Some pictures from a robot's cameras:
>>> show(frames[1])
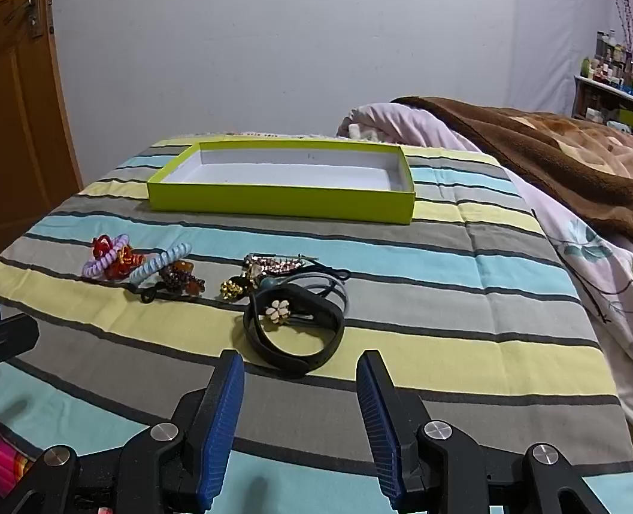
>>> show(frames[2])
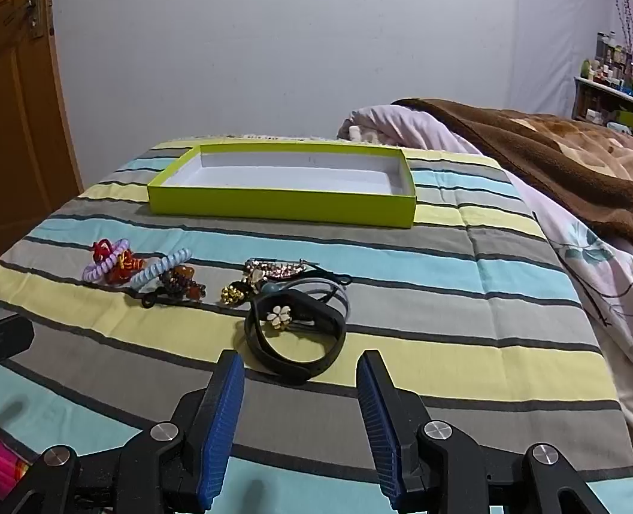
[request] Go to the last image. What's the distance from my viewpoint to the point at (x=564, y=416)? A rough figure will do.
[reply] The image puts the point at (x=564, y=416) at a depth of 0.17m.
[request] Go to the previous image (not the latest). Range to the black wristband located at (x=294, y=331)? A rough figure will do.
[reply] The black wristband located at (x=294, y=331) appears at a camera distance of 0.24m.
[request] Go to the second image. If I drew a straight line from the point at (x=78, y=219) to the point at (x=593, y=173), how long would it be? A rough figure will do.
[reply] Taking depth into account, the point at (x=78, y=219) and the point at (x=593, y=173) are 0.87m apart.
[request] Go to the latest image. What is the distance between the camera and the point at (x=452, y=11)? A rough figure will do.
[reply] The point at (x=452, y=11) sits 1.36m from the camera.
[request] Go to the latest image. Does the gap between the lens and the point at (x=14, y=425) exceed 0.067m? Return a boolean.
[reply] true
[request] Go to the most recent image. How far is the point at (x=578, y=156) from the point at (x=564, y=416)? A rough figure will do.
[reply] The distance of the point at (x=578, y=156) from the point at (x=564, y=416) is about 0.77m.
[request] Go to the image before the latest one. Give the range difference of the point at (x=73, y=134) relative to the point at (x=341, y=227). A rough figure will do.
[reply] The distance from the camera to the point at (x=73, y=134) exceeds that to the point at (x=341, y=227) by 0.86m.
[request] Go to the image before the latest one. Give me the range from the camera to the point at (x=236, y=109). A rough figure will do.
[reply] The camera sees the point at (x=236, y=109) at a depth of 1.37m.
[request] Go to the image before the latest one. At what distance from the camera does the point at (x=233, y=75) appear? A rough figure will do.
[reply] The distance from the camera to the point at (x=233, y=75) is 1.29m.
